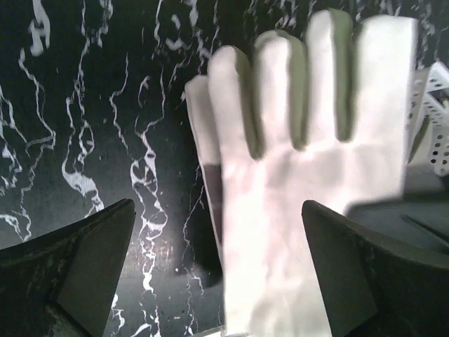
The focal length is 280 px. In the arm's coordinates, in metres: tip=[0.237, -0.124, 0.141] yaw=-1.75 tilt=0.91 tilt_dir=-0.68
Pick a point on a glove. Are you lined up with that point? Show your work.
Glove: at (309, 168)
Spot straight below the gripper: (147, 179)
Offset right in the image ≈ 0.092 m
Offset up in the image ≈ 0.014 m
Image right, in the arm's axes = (cos(yaw), sin(yaw)) = (cos(-1.75), sin(-1.75)) = (-0.178, -0.984)
Image up, in the arm's axes = (-sin(yaw), cos(yaw)) = (0.984, -0.178)
Move = offset right × image right + offset up × image up = 0.092 × (-0.178, -0.984) + 0.014 × (0.984, -0.178) = (-0.003, -0.093) m
New position = tip + move = (0.237, -0.124) + (-0.003, -0.093) = (0.234, -0.217) m
Distance to move = √((-0.003)² + (-0.093)²) = 0.093 m
Lined up (within 0.02 m)? 0.093 ≥ 0.02, so no
